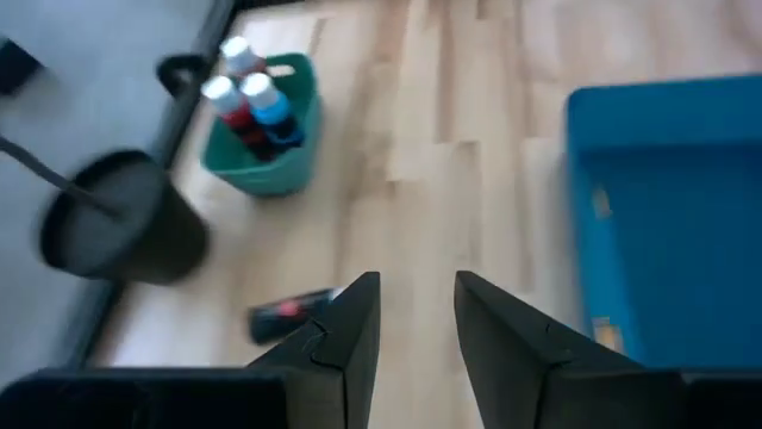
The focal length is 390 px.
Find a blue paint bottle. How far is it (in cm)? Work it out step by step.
Position in the image: (268, 101)
Opposite edges: (249, 75), (296, 146)
Size in the image = √((296 − 249)² + (146 − 75)²) = 85 px
Actual size ≈ 7.9 cm
Depth = focal length × actual size / size in the image = 390 × 7.9 / 85 = 36.2 cm
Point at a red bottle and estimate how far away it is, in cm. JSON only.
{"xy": [220, 91], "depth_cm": 35.4}
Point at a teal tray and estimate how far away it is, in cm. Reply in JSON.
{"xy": [276, 178], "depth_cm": 37.6}
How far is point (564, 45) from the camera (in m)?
0.421
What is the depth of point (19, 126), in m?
1.267
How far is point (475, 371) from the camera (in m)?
0.089
